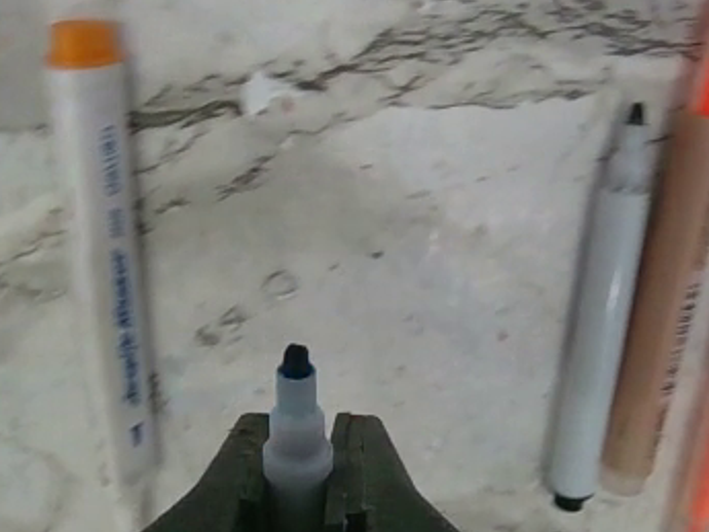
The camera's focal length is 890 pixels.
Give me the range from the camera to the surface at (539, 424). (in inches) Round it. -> 8
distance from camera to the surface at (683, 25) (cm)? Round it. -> 16
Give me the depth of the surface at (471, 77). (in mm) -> 165
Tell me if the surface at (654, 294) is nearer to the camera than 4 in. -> No
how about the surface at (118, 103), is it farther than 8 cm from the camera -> Yes
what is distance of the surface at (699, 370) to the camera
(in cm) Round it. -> 19
